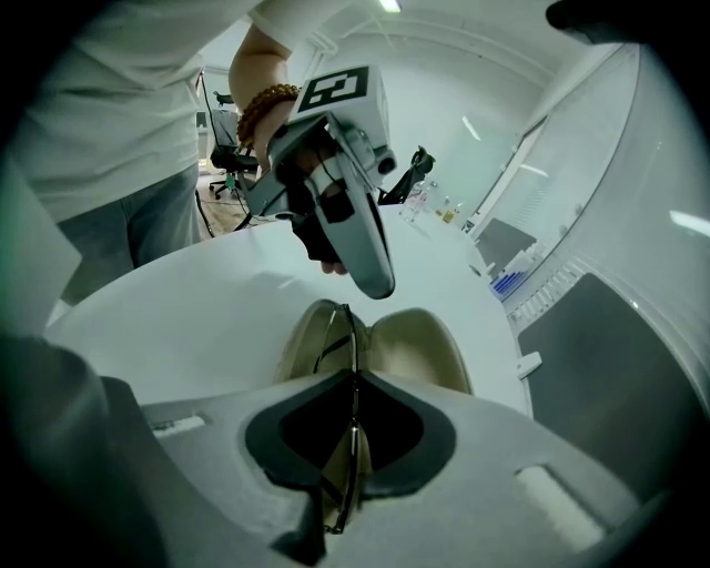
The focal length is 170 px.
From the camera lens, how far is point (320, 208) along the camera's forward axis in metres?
0.109

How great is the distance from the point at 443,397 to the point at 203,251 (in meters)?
0.300

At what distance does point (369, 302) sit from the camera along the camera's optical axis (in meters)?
0.260

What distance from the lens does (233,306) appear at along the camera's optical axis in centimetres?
17.0

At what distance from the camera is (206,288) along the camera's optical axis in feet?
0.538

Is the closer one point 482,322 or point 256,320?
point 256,320

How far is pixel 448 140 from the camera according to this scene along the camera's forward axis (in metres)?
1.454

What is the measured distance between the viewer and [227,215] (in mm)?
1360

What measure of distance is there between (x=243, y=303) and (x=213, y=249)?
0.340ft

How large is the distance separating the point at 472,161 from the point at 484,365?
2136 mm

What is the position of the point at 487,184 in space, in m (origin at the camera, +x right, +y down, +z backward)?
(1.389, -1.049, -1.320)

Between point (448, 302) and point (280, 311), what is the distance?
36.7 centimetres

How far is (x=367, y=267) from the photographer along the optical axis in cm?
11.5

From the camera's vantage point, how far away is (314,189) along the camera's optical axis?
0.358 feet

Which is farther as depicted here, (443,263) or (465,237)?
(465,237)

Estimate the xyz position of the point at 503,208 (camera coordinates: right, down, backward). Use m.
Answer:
(0.907, -0.471, -0.770)

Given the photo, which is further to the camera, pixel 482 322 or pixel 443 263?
pixel 443 263

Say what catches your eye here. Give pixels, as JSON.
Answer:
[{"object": "office chair", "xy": [229, 165]}, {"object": "open beige glasses case", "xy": [417, 343]}]
